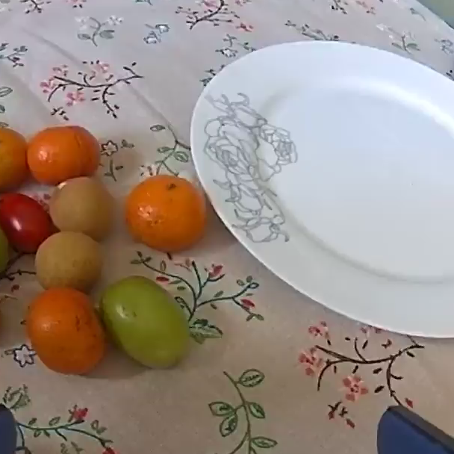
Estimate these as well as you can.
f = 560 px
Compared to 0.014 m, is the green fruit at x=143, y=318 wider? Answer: yes
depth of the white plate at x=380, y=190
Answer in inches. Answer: The depth is 10.8 in.
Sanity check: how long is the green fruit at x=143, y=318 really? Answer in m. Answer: Around 0.038 m, longest side.
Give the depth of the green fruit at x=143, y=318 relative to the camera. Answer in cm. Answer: The green fruit at x=143, y=318 sits about 20.0 cm away.
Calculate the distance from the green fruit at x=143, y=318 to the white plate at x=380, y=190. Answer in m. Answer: Around 0.148 m, point to point.
